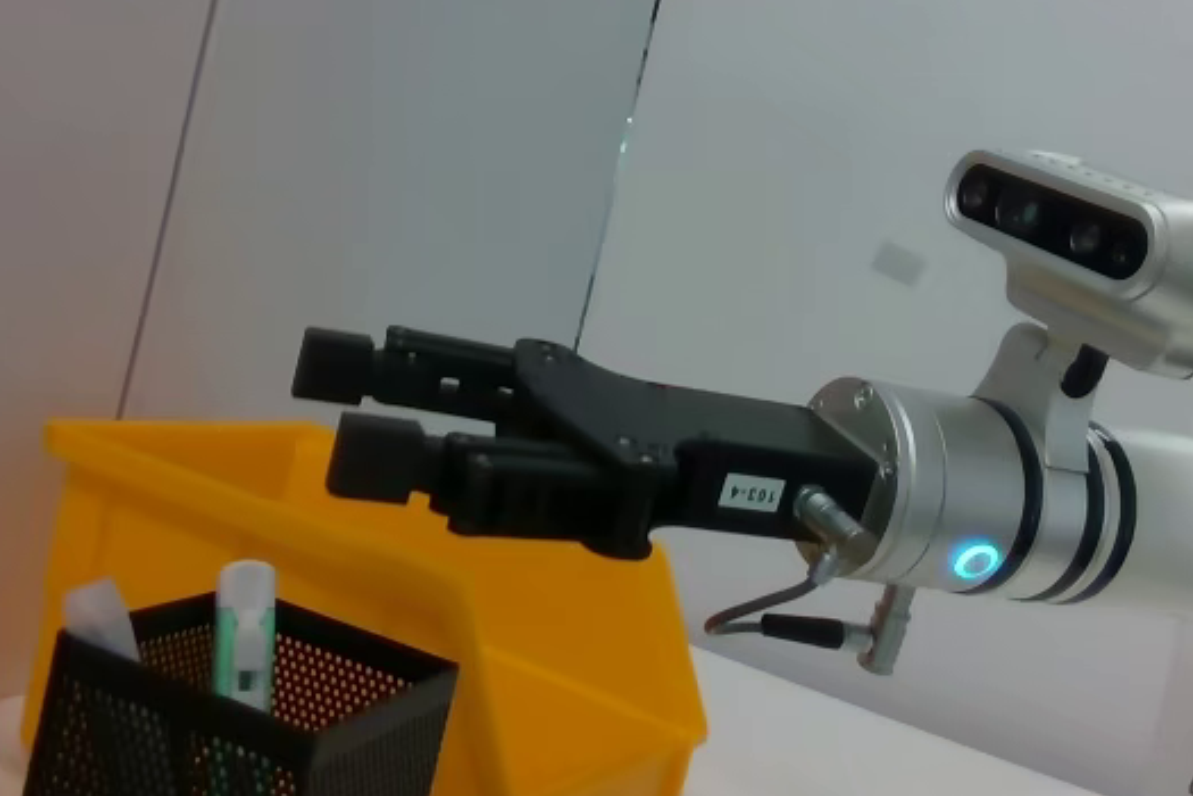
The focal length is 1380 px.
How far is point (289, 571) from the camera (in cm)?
43.9
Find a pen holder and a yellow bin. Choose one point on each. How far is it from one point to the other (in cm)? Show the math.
Pen holder: pixel (137, 744), depth ≈ 30.8 cm
Yellow bin: pixel (578, 724), depth ≈ 51.7 cm
Difference across the image ≈ 11.2 cm
Depth difference = 51.7 − 30.8 = 20.9 cm
Total distance = √(difference across the image² + depth difference²) = √(11.2² + 20.9²) = 23.7 cm
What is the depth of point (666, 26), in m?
0.916
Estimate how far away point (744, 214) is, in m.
0.889
